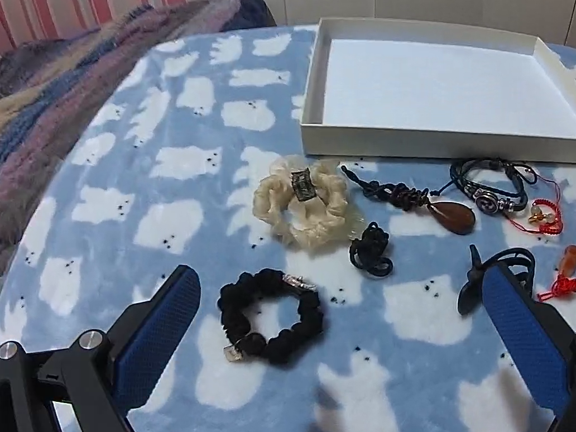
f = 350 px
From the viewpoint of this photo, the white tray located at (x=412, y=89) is 15.0 inches away.
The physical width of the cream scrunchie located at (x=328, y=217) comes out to 2.7 inches.
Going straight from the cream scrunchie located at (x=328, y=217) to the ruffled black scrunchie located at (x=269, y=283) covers 2.4 inches.
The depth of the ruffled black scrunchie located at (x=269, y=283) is 8.4 inches.
